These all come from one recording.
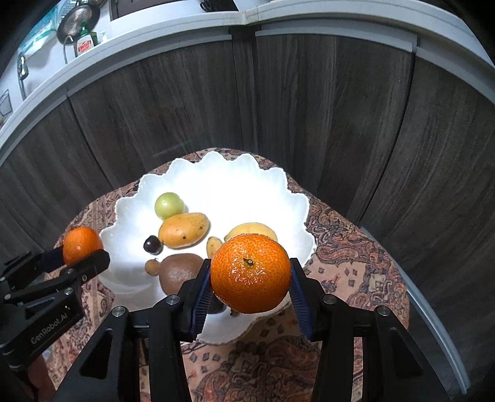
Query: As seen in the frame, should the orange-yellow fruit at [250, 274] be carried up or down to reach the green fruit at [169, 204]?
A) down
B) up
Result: B) up
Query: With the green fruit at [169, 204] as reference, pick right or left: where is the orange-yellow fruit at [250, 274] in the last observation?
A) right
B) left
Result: A) right
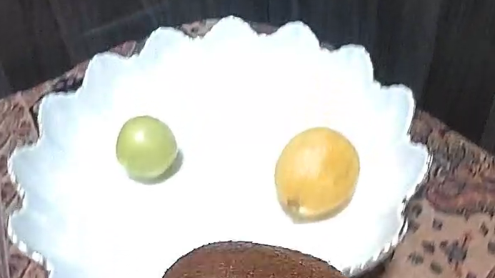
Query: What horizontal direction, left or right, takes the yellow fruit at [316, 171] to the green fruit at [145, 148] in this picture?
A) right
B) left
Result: B) left
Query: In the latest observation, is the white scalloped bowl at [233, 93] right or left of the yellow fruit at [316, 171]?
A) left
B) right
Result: A) left
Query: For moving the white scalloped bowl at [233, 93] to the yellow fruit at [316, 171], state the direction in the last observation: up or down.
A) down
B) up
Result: A) down
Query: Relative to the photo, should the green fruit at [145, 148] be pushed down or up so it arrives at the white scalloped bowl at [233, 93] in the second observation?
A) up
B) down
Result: A) up
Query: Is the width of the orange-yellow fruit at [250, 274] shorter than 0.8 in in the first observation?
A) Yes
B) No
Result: B) No
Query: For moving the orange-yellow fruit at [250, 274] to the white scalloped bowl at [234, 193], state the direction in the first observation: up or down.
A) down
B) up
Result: B) up
